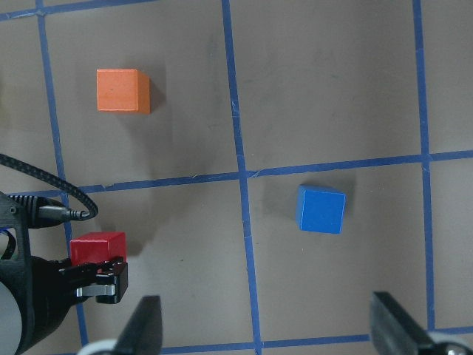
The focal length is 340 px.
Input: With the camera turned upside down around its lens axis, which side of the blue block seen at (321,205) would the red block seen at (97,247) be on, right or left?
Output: right
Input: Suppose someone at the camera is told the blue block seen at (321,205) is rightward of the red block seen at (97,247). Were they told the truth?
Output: yes
